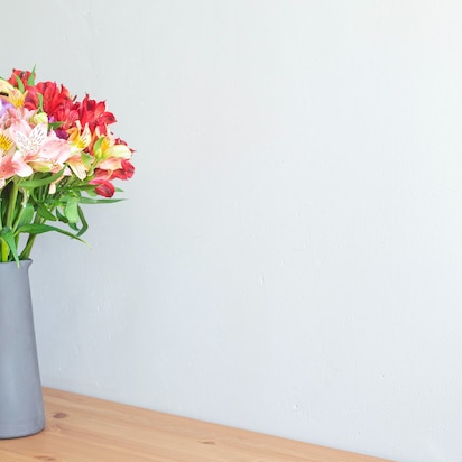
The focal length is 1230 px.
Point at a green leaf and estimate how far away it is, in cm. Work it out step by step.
Location: (47, 229)
Opposite edges: (18, 228), (88, 243)
Size in the image = √((88 - 18)² + (243 - 228)²) = 72 px
Physical size ≈ 8.5 cm
Distance from the camera = focal length · physical size / size in the image = 1230 · 8.5 / 72 = 145.2 cm
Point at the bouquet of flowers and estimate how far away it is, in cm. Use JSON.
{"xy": [2, 162], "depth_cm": 139.3}
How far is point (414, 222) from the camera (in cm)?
139.2
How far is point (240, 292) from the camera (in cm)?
151.8
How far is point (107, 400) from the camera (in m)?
1.644
